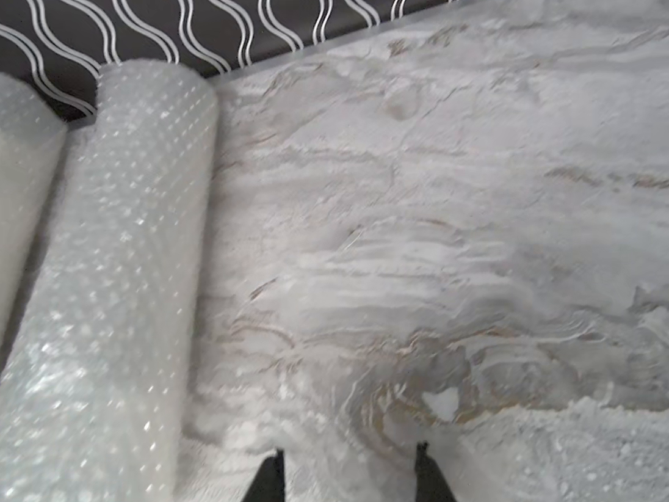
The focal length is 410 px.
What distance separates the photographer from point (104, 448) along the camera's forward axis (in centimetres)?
21.6

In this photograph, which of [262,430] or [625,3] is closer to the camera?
[262,430]

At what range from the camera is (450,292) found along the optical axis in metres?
0.27

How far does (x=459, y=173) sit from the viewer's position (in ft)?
0.99

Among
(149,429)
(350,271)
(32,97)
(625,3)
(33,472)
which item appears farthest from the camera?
(32,97)

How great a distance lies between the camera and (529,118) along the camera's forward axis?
0.30 metres

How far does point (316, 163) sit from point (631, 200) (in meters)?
0.23

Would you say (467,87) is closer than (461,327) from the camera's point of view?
No

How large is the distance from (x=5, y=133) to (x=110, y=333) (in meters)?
0.25

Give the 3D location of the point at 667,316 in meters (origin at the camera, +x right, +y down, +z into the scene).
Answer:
(0.195, 0.035, 0.226)

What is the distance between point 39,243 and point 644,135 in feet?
1.63

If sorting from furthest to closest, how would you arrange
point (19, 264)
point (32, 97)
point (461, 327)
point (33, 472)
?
point (32, 97) → point (19, 264) → point (461, 327) → point (33, 472)

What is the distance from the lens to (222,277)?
1.046 feet

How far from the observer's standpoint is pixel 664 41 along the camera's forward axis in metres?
0.30

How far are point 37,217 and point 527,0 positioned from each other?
18.66 inches

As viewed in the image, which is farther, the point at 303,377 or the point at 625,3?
the point at 625,3

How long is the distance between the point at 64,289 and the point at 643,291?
0.34m

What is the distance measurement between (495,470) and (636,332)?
0.365ft

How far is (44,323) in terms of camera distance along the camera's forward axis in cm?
23.4

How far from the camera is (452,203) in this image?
11.53 inches

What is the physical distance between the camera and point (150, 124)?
0.31 m

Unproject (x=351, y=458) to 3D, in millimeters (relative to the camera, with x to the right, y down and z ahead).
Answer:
(11, 115, 243)

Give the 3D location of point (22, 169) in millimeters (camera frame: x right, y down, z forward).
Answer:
(-270, -66, 378)
